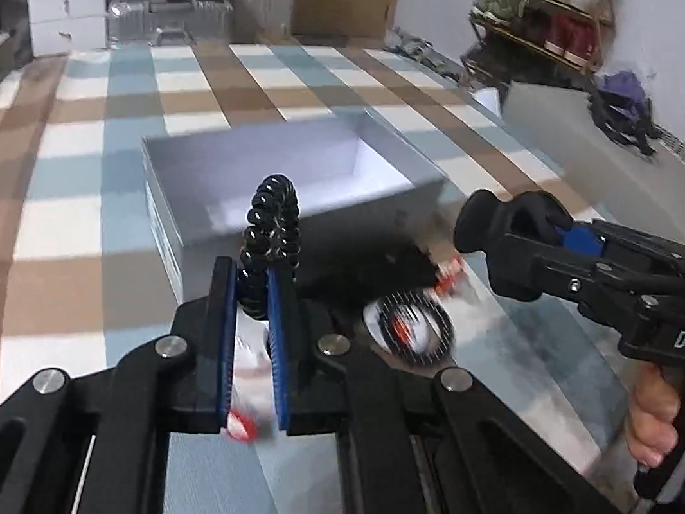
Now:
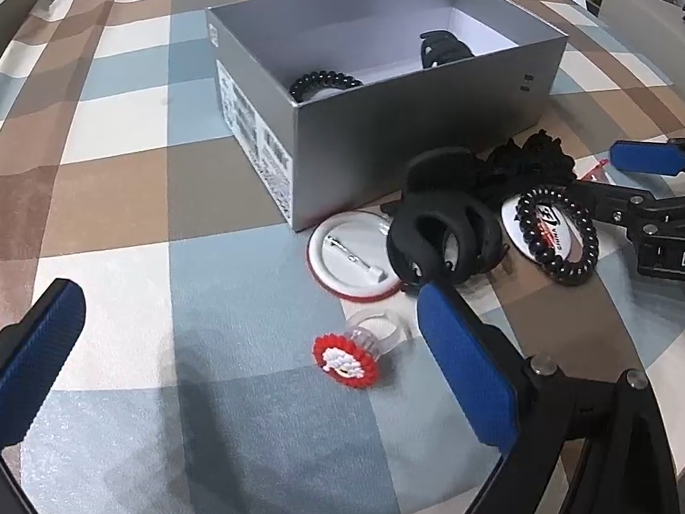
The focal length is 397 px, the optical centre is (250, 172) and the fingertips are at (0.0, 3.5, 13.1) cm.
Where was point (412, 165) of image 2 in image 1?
[293, 281]
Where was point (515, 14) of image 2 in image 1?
[406, 150]
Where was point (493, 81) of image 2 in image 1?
[370, 218]
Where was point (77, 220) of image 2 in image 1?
[29, 310]
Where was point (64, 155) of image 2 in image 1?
[16, 252]
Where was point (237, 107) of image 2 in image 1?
[158, 228]
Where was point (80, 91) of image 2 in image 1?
[26, 190]
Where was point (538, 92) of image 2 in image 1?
[414, 219]
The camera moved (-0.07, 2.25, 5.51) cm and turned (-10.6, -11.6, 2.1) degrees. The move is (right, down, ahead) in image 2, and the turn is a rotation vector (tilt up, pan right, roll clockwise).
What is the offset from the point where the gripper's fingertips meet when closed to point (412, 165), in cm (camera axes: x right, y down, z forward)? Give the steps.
Match in image 1: (293, 281)
Lens distortion: too large to triangulate
Estimated depth ≈ 13.2 cm
Right of the camera ≈ 5.7 cm
Down from the camera ≈ -0.3 cm
From the fingertips = (right, down, depth) − fingertips = (5.7, -0.3, 13.2) − (0.0, 3.5, 13.1) = (5.7, -3.8, 0.1) cm
Between the fingers? no
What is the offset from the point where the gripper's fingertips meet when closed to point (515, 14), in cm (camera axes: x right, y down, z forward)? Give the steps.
Match in image 1: (406, 150)
Lens distortion: too large to triangulate
Estimated depth ≈ 18.8 cm
Right of the camera ≈ 16.2 cm
Down from the camera ≈ -9.7 cm
From the fingertips = (right, down, depth) − fingertips = (16.2, -9.7, 18.8) − (0.0, 3.5, 13.1) = (16.2, -13.2, 5.7) cm
Between the fingers? no
